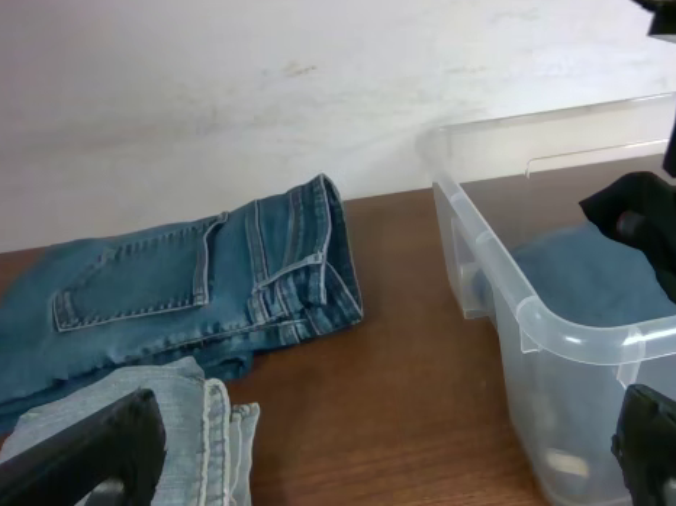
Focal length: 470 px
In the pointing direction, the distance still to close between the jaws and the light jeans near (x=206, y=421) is 11.1 centimetres.
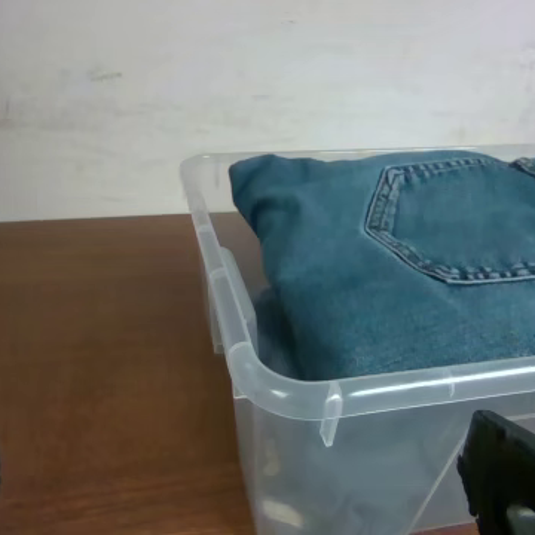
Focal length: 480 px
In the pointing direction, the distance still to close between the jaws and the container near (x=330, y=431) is 6.1 centimetres.
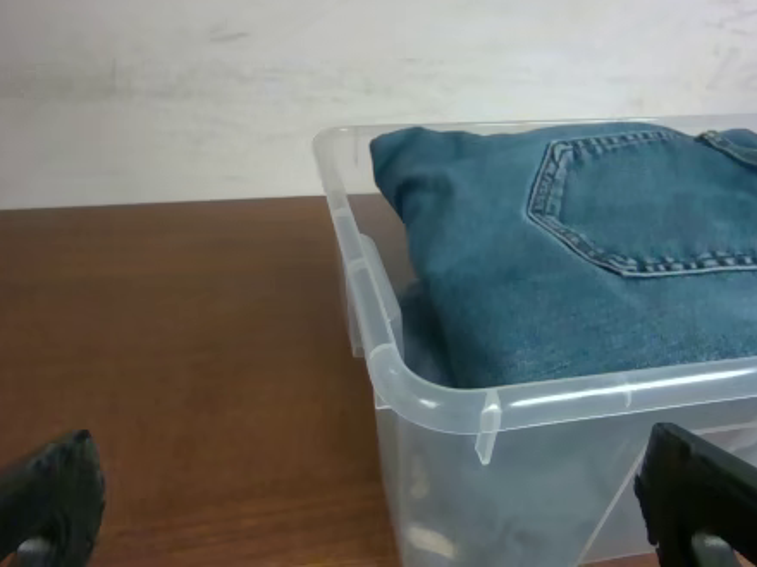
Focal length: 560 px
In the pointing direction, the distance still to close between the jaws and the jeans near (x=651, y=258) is 18.1 centimetres.
